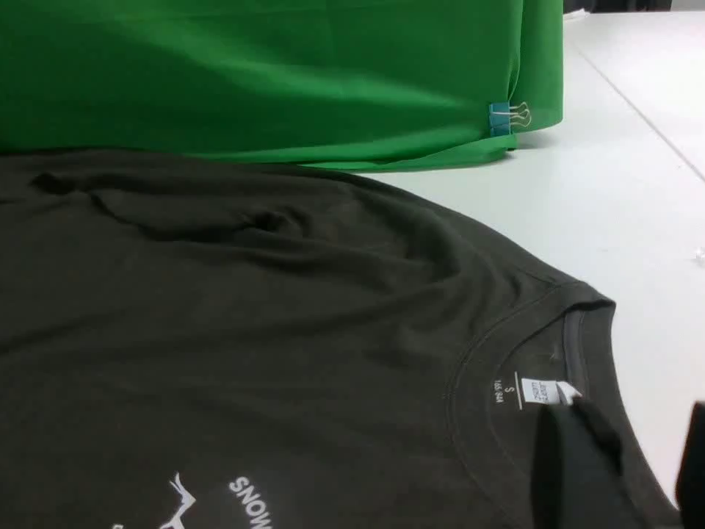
> How far off is the blue binder clip @ (509, 117) from the surface at (642, 44)? No need to be exact.
Around 55 centimeters
> Please estimate how far the surface at (356, 234) lies from the surface at (470, 477). No need to be exact.
Around 26 centimeters
> How far does the surface at (250, 184) lie from the point of view of this shot? No need to be exact.
Around 62 centimeters
> What's the spatial distance between the surface at (52, 237) and the surface at (440, 207)? No need to be exact.
Around 32 centimeters
> Relative to the camera, is the blue binder clip @ (509, 117) farther off than the surface at (356, 234)? True or false?
True
